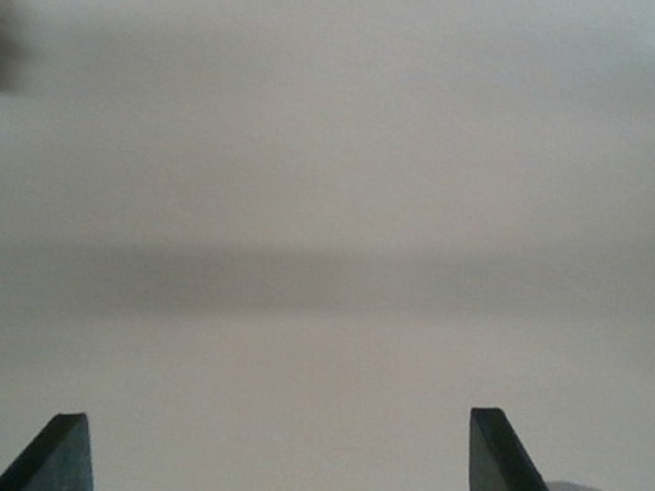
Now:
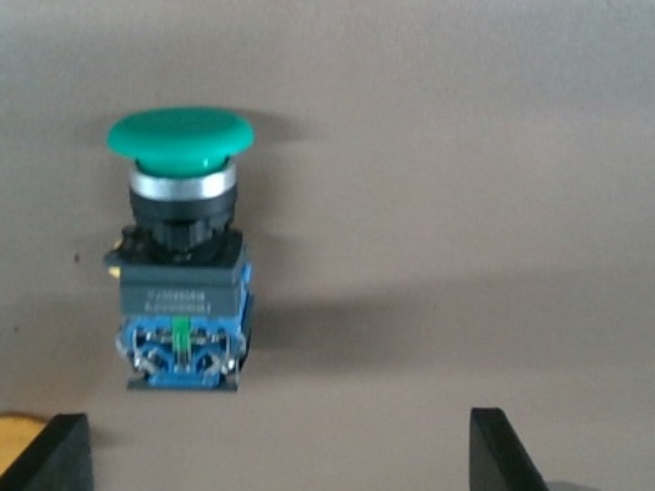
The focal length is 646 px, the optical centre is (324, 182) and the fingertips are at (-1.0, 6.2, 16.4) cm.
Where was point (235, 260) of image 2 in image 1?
out of view
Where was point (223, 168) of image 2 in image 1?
out of view
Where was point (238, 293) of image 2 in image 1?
out of view
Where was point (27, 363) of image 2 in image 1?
out of view
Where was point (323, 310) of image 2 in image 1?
[39, 51]
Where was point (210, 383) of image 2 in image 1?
out of view
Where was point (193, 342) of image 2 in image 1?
out of view
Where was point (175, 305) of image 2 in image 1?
out of view
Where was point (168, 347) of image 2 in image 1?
out of view
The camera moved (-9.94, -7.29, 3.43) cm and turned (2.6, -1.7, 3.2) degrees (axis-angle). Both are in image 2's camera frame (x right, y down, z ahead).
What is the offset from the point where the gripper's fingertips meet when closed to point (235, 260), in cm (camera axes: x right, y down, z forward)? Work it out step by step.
In image 1: out of view, so can't triangulate
Estimated depth ≈ 18.1 cm
Right of the camera = (x - centre x) × depth / focal length = (235 - 324) × 18.1 / 646 = -2.5 cm
Down from the camera = (y - centre y) × depth / focal length = (260 - 182) × 18.1 / 646 = 2.2 cm
Offset = (right, down, depth) - fingertips = (-2.5, 2.2, 18.1) - (-1.0, 6.2, 16.4) = (-1.5, -4.0, 1.7) cm
Would the fingertips close on that exact spot? no
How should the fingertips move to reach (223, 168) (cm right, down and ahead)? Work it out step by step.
In image 1: out of view, so can't triangulate
Estimated depth ≈ 17.4 cm
Right of the camera = (x - centre x) × depth / focal length = (223 - 324) × 17.4 / 646 = -2.7 cm
Down from the camera = (y - centre y) × depth / focal length = (168 - 182) × 17.4 / 646 = -0.4 cm
Offset = (right, down, depth) - fingertips = (-2.7, -0.4, 17.4) - (-1.0, 6.2, 16.4) = (-1.7, -6.6, 1.0) cm
Would the fingertips close on that exact spot? no
